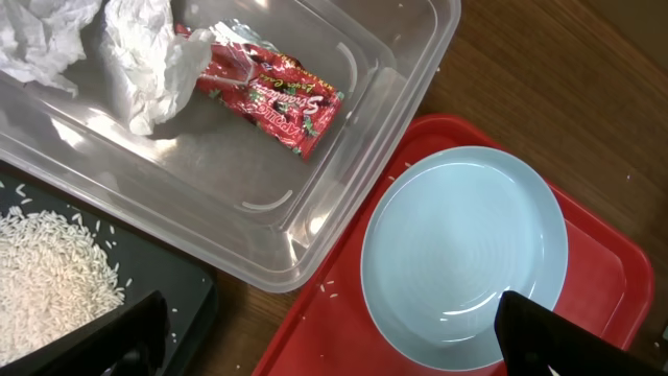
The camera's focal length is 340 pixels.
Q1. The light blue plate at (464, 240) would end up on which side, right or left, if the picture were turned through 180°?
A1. left

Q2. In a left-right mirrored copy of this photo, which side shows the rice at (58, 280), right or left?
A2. right

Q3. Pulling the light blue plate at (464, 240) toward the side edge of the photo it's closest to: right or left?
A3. right

